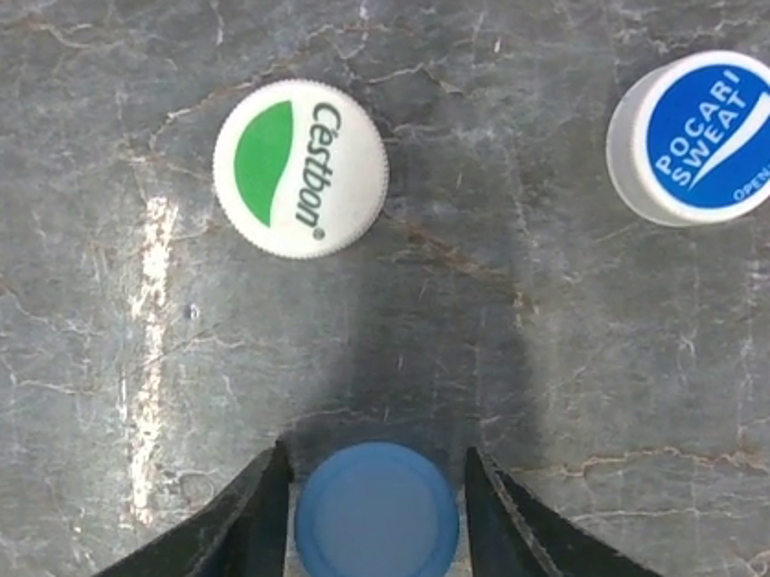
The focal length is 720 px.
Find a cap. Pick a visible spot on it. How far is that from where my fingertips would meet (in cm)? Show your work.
Where the fingertips would meet: pixel (378, 467), depth ≈ 14.9 cm
Cap: pixel (300, 162), depth ≈ 12.8 cm
Forward = object depth - fingertip depth = 12.8 - 14.9 = -2.1 cm
Right of the fingertips ≈ -1.4 cm
Down from the fingertips ≈ -5.7 cm
Distance = √(forward² + right² + down²) = √((-2.1)² + (-1.4)² + (-5.7)²) = 6.2 cm
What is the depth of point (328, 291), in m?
0.14
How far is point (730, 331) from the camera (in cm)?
14.6
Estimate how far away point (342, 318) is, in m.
0.15
